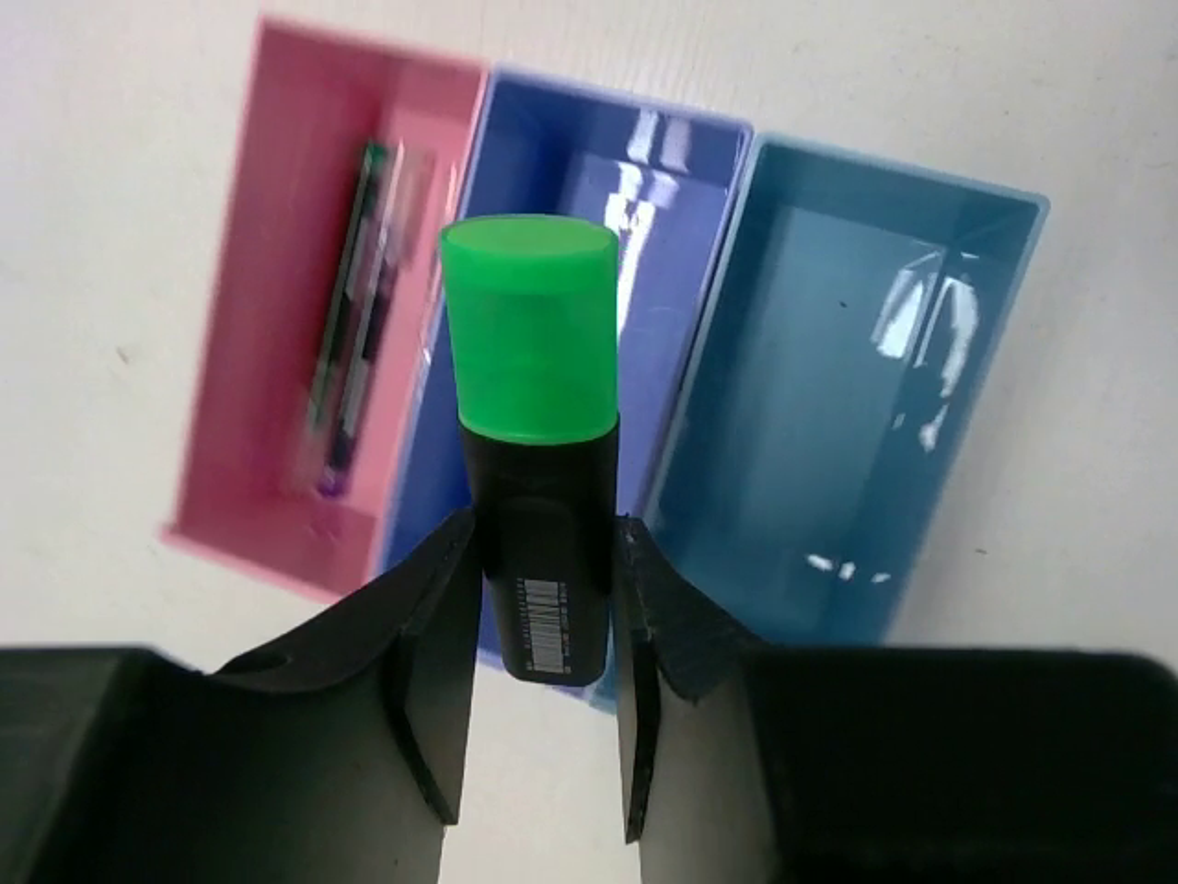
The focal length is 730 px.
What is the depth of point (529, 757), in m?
0.301
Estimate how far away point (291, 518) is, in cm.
27.5
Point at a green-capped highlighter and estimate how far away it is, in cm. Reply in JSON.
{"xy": [529, 280], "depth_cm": 9.9}
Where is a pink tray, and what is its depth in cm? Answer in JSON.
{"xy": [324, 93], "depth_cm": 24.1}
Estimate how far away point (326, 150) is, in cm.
25.4
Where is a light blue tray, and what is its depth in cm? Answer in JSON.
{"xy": [869, 277], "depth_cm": 24.8}
